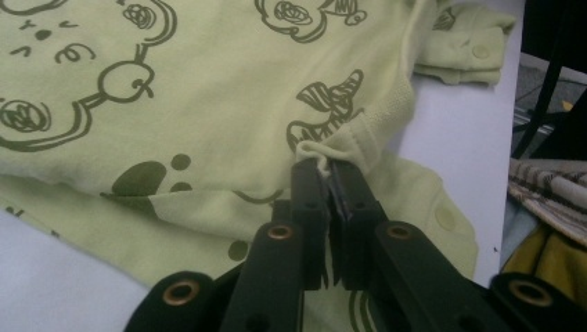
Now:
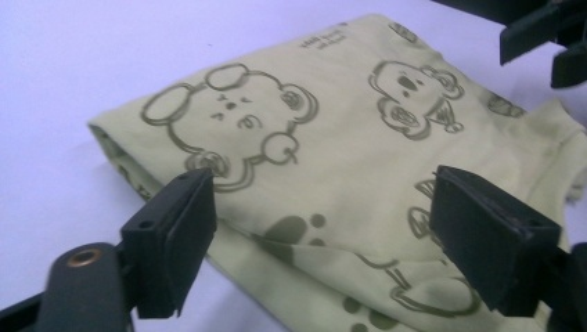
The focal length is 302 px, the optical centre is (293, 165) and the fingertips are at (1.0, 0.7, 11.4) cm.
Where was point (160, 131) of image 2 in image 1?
out of view
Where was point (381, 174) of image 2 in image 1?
[262, 92]
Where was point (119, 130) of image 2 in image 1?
out of view
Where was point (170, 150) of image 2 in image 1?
out of view
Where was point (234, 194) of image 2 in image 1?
[58, 149]
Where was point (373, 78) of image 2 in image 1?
out of view
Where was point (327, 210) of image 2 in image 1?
[193, 148]
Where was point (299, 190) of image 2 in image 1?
[156, 128]
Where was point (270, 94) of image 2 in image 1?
[105, 12]
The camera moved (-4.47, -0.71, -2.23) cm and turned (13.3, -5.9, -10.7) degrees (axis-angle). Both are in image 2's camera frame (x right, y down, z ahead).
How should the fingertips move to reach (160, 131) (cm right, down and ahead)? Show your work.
In image 1: out of view, so can't triangulate
Depth: about 14.3 cm
Right of the camera = (x - centre x) * depth / focal length = (160 - 293) * 14.3 / 302 = -6.3 cm
Down from the camera = (y - centre y) * depth / focal length = (131 - 165) * 14.3 / 302 = -1.6 cm
From the fingertips = (right, down, depth) - fingertips = (-6.3, -1.6, 14.3) - (1.0, 0.7, 11.4) = (-7.3, -2.3, 2.9) cm
Is that point where the fingertips would close? no
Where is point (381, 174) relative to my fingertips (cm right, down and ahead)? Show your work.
In image 1: (262, 92)
Lens distortion: small
Without the rotation = (262, 92) rotated by (-13.3, 5.9, 10.7) degrees = (301, 162)
Shift in x = 301 - 381 = -80 px
Pixels from centre = 301 - 293 = 8 px
Depth = (focal length * move right - pixels from centre * move ahead) / shift = (302 * (-4.47) - 8 * (-2.23)) / (-80) = (-1349.94 - (-17.84)) / (-80) = -1332.1 / (-80) = 16.7 cm
Right of the camera = (x - centre x) * depth / focal length = (381 - 293) * 16.7 / 302 = 4.9 cm
Down from the camera = (y - centre y) * depth / focal length = (174 - 165) * 16.7 / 302 = 0.5 cm
From the fingertips = (right, down, depth) - fingertips = (4.9, 0.5, 16.7) - (1.0, 0.7, 11.4) = (3.9, -0.2, 5.3) cm
Is that point where the fingertips would close? no
